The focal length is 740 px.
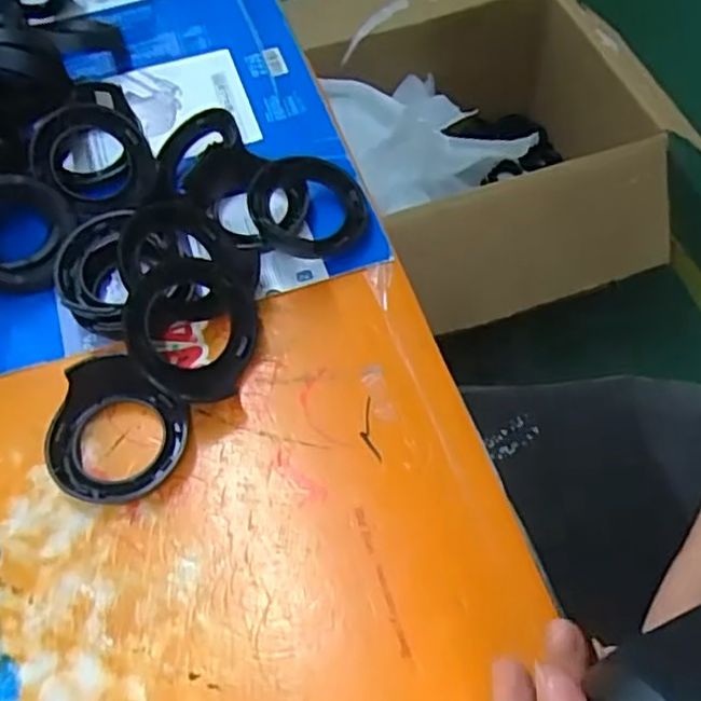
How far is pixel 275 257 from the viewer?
0.39m

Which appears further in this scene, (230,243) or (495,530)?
(230,243)

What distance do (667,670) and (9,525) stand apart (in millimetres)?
264

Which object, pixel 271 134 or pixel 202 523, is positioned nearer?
pixel 202 523

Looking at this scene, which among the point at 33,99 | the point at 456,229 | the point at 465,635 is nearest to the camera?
the point at 465,635

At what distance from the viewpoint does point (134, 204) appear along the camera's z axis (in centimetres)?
40.0

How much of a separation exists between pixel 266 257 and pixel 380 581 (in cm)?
17.7

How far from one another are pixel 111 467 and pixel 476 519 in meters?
0.16

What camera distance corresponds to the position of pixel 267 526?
0.32 metres

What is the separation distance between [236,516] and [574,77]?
3.866 ft

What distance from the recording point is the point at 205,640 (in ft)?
0.96

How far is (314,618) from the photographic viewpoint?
11.62 inches

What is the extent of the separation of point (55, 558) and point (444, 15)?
43.23 inches

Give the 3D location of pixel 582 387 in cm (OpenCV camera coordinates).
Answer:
(14.2, 2.3, 45.2)

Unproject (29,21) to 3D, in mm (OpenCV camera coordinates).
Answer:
(-216, -222, 500)

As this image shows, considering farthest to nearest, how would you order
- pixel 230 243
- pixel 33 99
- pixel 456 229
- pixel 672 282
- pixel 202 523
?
pixel 672 282 → pixel 456 229 → pixel 33 99 → pixel 230 243 → pixel 202 523

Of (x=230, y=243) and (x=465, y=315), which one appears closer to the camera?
(x=230, y=243)

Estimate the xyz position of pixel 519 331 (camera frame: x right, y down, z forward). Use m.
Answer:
(0.293, -0.033, 1.288)

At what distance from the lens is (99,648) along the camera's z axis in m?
0.29

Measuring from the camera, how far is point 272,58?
47.6 cm

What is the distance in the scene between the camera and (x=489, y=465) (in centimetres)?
32.8

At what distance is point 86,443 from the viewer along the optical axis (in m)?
0.34

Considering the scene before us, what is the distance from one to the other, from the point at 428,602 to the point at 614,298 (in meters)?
1.06
